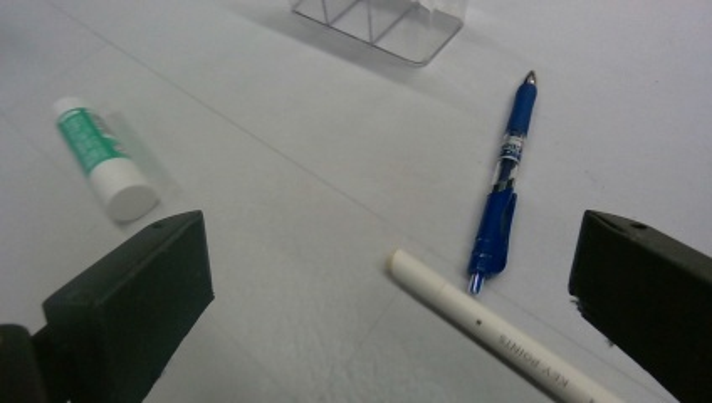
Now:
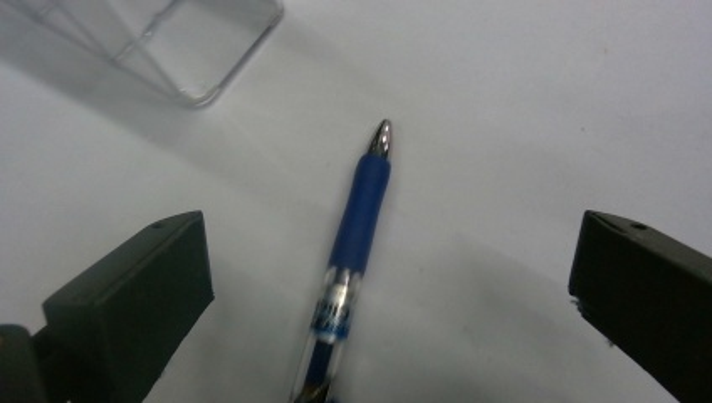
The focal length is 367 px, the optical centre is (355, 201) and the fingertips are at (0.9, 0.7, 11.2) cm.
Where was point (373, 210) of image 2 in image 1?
[528, 113]
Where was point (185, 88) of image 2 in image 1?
[410, 57]
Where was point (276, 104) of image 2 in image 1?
[463, 66]
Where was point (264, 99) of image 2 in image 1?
[456, 64]
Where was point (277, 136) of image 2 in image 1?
[466, 81]
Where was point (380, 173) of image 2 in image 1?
[532, 93]
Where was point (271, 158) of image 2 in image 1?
[463, 90]
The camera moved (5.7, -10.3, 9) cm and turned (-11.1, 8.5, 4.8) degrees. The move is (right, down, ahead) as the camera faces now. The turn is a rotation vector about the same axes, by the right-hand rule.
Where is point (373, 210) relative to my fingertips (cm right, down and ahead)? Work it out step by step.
Match in image 1: (528, 113)
Lens distortion: small
With the camera's turn undone = (528, 113) rotated by (11.1, -8.5, -4.8) degrees = (464, 28)
Shift in y = 28 - 210 = -182 px
Pixels from centre = 28 - 201 = -173 px
Depth = (focal length * move down - pixels from centre * move ahead) / shift = (367 * (-10.3) - (-173) * 9) / (-182) = (-3780.1 - (-1557)) / (-182) = -2223.1 / (-182) = 12.2 cm
Right of the camera = (x - centre x) * depth / focal length = (373 - 355) * 12.2 / 367 = 0.6 cm
Down from the camera = (y - centre y) * depth / focal length = (210 - 201) * 12.2 / 367 = 0.3 cm
Offset = (right, down, depth) - fingertips = (0.6, 0.3, 12.2) - (0.9, 0.7, 11.2) = (-0.3, -0.4, 1.0) cm
Would closing now pinch that exact spot? maybe
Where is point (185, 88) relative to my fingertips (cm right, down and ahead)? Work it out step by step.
Match in image 1: (410, 57)
Lens distortion: small
With the camera's turn undone = (410, 57) rotated by (11.1, -8.5, -4.8) degrees = (341, -33)
Shift in x = 341 - 185 = 156 px
Pixels from centre = 341 - 355 = -14 px
Depth = (focal length * move right - pixels from centre * move ahead) / shift = (367 * 5.7 - (-14) * 9) / 156 = (2091.9 - (-126)) / 156 = 2217.9 / 156 = 14.2 cm
Right of the camera = (x - centre x) * depth / focal length = (185 - 355) * 14.2 / 367 = -6.6 cm
Down from the camera = (y - centre y) * depth / focal length = (88 - 201) * 14.2 / 367 = -4.4 cm
Offset = (right, down, depth) - fingertips = (-6.6, -4.4, 14.2) - (0.9, 0.7, 11.2) = (-7.5, -5.1, 3.0) cm
Would closing now pinch that exact spot? no
